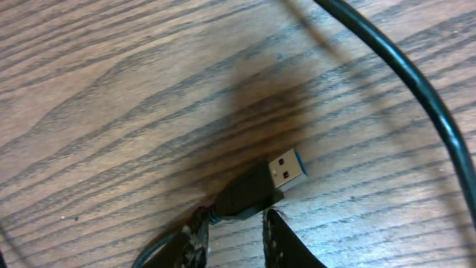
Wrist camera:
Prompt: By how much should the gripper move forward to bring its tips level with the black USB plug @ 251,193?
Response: 0.007 m more.

